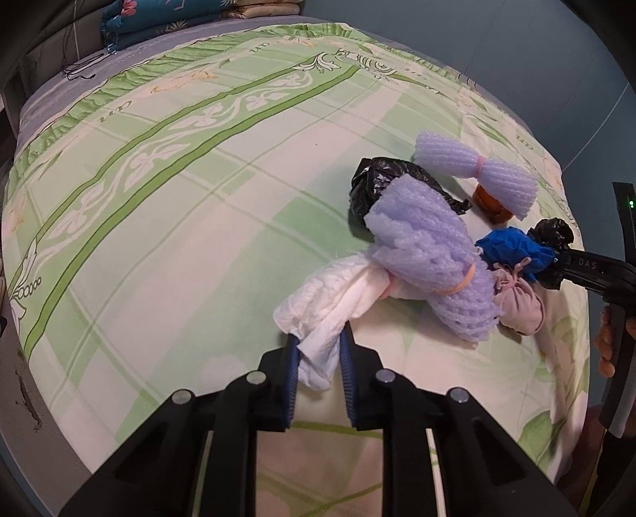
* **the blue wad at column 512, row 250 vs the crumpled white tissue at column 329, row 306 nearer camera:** The crumpled white tissue.
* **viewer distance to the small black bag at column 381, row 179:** 15.3 centimetres.
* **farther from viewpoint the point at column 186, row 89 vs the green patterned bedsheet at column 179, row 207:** The point at column 186, row 89.
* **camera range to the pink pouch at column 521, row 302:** 14.8 centimetres.
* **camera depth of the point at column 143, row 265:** 13.0 centimetres.
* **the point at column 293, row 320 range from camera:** 10.9 centimetres.
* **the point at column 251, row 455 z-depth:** 4.7 centimetres.
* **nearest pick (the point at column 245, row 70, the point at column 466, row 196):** The point at column 466, row 196.
